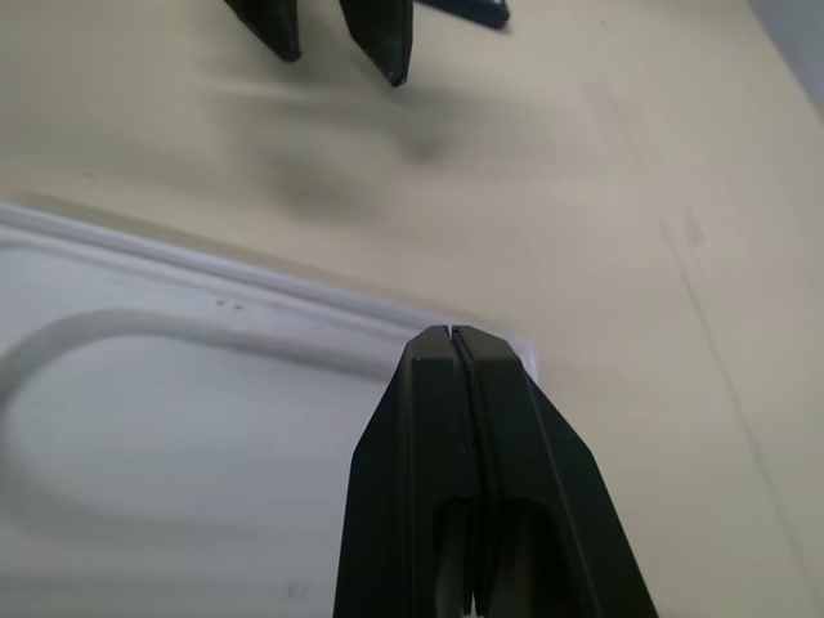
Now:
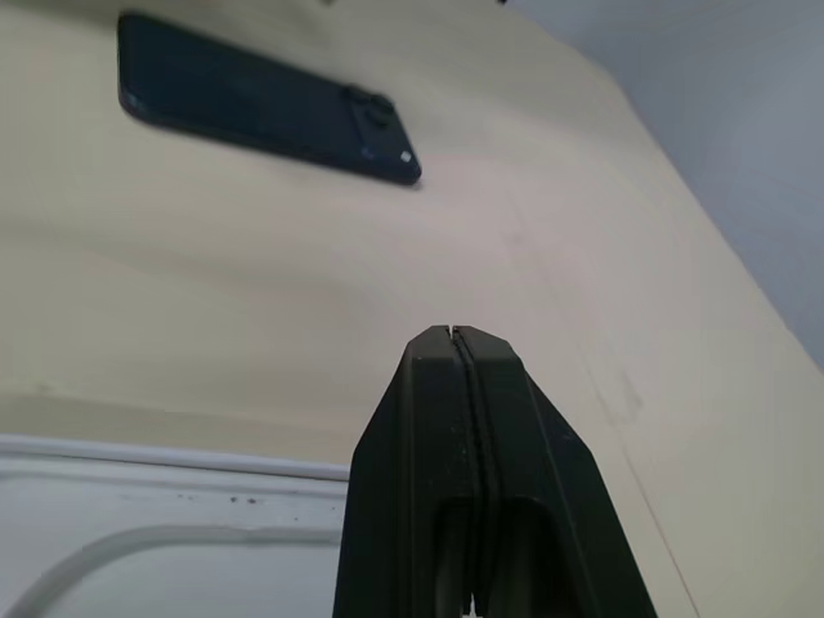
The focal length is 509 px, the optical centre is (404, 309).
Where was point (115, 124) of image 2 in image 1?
out of view
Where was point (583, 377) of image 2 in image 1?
[641, 211]
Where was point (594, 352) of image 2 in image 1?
[654, 193]
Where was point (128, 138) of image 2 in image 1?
out of view
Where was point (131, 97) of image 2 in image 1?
out of view
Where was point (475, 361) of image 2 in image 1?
on the gripper
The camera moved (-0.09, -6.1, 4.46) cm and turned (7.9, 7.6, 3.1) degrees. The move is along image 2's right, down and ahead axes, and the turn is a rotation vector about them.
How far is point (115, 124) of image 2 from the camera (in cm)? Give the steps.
Same point in image 1: out of view, so can't triangulate
Depth by eye ≈ 22.1 cm
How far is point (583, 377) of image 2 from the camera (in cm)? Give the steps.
Same point in image 1: (641, 211)
Lens distortion: small
With the camera's turn undone = (641, 211) rotated by (-7.9, -7.6, -3.1) degrees = (556, 275)
Parallax in y = 275 − 377 = -102 px
Pixels from centre = 275 − 309 = -34 px
Depth = (focal length × move down − pixels from centre × move ahead) ÷ parallax = (509 × (-6.1) − (-34) × 4.46) ÷ (-102) = (-3104.9 − (-151.64)) ÷ (-102) = -2953.26 ÷ (-102) = 29.0 cm
